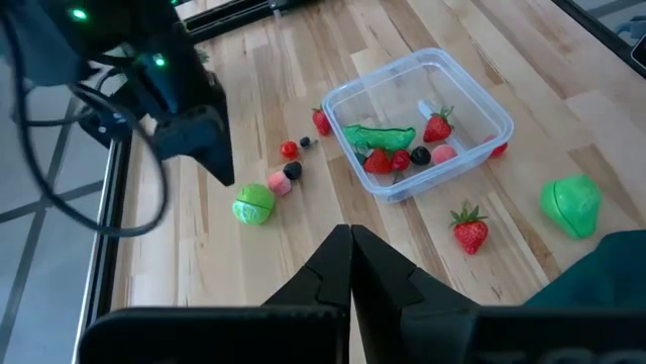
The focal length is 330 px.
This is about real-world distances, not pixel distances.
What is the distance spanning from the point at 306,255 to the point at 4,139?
306.5cm

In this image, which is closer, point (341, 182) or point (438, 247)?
point (438, 247)

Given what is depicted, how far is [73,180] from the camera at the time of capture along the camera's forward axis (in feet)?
6.448

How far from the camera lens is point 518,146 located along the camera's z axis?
0.387 m

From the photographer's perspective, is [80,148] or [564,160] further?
[80,148]

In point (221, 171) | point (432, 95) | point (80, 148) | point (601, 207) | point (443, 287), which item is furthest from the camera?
point (80, 148)

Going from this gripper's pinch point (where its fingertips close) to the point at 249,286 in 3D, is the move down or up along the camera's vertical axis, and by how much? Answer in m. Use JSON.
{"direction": "down", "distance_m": 0.099}

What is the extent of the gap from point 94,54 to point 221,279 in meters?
0.275

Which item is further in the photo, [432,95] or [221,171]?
[432,95]

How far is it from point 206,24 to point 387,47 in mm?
404

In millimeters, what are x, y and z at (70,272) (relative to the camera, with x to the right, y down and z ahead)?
(-1275, 435, 1611)

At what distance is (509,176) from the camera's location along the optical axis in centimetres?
37.1

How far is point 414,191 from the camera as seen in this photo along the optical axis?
0.375m

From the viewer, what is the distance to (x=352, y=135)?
43.1 cm

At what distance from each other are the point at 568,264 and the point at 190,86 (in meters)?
0.373

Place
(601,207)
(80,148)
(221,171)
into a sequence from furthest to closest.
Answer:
(80,148) → (601,207) → (221,171)

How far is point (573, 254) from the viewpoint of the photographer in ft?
1.036

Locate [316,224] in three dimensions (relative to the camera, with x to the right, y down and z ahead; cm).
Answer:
(-1.1, 4.8, 39.9)

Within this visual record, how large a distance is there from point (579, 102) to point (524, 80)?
0.071 meters

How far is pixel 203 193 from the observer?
1.540 feet

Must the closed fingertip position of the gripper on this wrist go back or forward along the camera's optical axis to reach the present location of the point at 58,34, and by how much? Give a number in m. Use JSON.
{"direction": "forward", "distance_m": 0.079}

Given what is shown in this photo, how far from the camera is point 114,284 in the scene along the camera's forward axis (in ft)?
1.406

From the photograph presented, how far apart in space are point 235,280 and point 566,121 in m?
0.439

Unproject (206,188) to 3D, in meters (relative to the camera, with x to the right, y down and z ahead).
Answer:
(-0.173, 0.005, 0.474)

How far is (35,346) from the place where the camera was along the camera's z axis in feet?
4.749

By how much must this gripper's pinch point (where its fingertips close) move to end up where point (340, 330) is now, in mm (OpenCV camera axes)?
(-8, -3, -74)

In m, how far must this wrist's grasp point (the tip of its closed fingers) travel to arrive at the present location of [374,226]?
0.275
